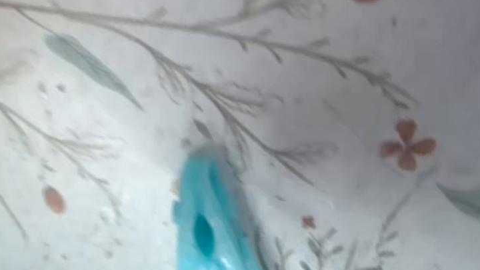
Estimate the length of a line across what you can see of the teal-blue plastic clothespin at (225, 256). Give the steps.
Physical size ≈ 2.1 cm
Opposite edges: (178, 257), (256, 256)
Size in the image = √((256 - 178)² + (257 - 256)²) = 78 px
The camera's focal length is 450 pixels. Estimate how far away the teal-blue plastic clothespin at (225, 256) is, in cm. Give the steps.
Depth = focal length × physical size / size in the image = 450 × 2.1 / 78 = 12.1 cm
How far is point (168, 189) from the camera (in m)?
0.12
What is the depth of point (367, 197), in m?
0.12
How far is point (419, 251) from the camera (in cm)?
12.0
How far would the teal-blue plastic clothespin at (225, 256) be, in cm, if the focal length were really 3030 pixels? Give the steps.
Depth = focal length × physical size / size in the image = 3030 × 2.1 / 78 = 81.6 cm
